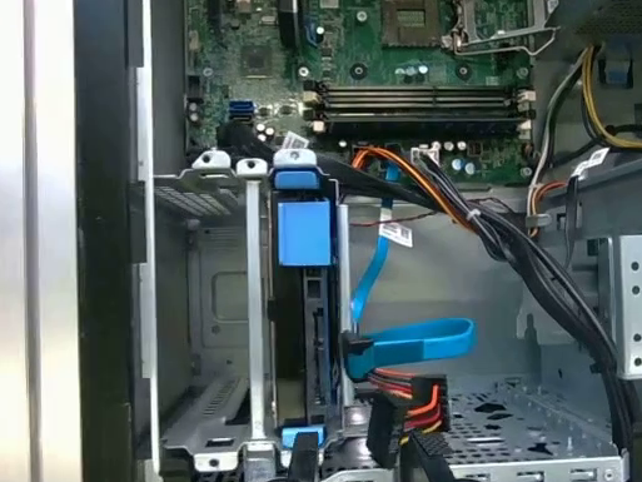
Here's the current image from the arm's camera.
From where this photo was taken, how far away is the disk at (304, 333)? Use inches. 8.2 inches
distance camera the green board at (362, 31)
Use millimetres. 356 millimetres
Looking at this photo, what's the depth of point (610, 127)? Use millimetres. 365 millimetres
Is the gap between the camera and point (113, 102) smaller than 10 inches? Yes
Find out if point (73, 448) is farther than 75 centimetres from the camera No
